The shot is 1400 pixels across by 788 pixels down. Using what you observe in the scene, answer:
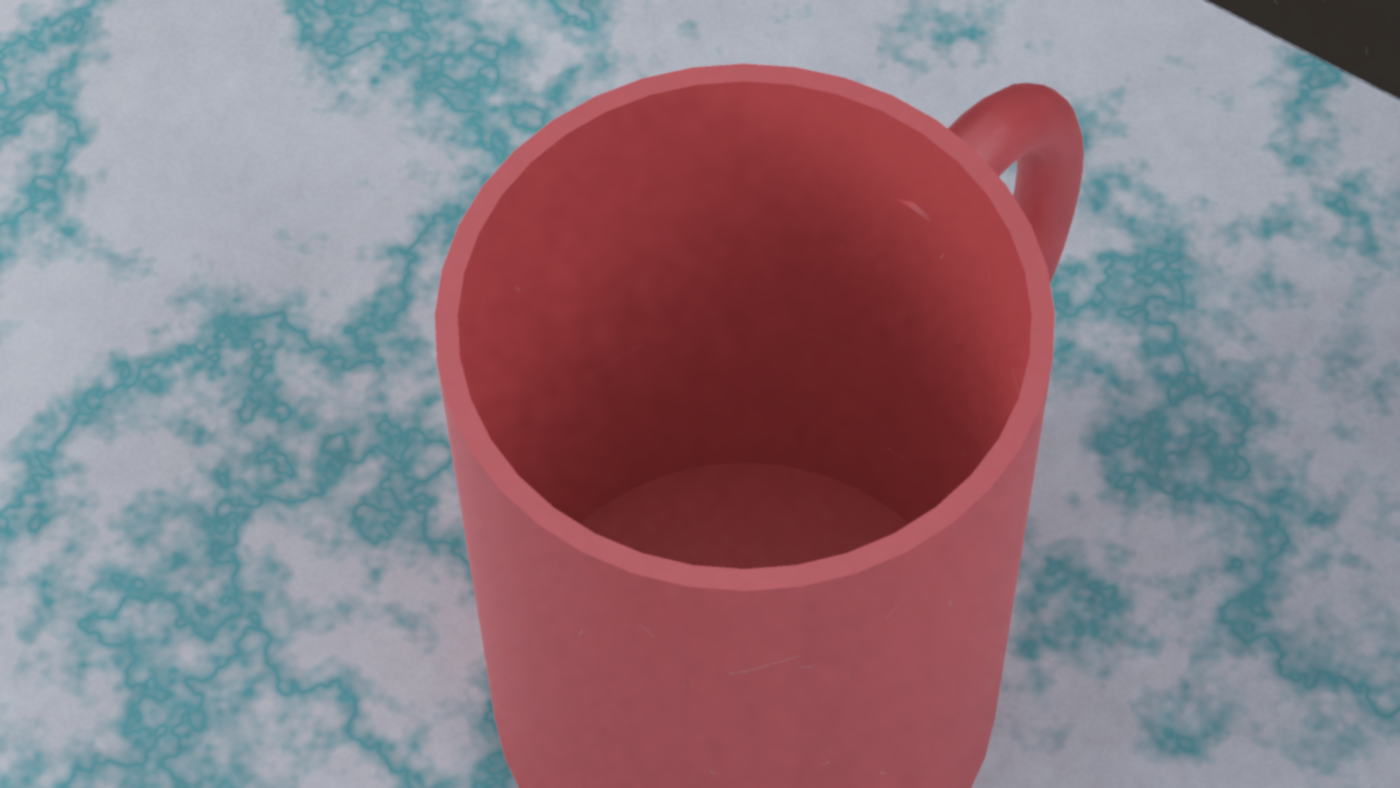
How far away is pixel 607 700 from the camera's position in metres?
0.428

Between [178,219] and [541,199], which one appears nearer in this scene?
[541,199]

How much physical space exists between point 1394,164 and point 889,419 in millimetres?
119

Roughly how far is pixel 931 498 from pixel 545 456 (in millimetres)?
62

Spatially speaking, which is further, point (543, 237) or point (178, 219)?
point (178, 219)

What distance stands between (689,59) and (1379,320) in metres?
0.130

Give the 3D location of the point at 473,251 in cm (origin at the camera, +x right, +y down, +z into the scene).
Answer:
(-3.0, -1.9, 41.6)

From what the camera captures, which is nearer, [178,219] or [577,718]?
[577,718]

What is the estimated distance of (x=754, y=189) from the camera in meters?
0.451

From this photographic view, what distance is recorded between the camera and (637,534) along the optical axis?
513mm

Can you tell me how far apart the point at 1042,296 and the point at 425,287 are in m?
0.160

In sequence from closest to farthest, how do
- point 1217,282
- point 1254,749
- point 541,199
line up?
1. point 541,199
2. point 1254,749
3. point 1217,282

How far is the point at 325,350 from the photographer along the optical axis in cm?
53.6

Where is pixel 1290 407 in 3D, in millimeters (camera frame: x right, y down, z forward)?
(98, 2, 528)

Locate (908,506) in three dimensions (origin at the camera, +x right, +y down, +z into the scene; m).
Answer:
(0.033, 0.018, 0.509)

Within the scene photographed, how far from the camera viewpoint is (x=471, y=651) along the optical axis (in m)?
0.507

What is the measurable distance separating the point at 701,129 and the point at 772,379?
68 mm

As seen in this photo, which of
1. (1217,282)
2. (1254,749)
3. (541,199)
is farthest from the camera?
(1217,282)

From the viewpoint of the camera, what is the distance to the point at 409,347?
536 mm

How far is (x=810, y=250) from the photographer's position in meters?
0.462

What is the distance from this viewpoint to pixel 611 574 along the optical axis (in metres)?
0.394

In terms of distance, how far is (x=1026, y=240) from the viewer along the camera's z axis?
1.362ft

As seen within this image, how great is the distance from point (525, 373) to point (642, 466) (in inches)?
2.23
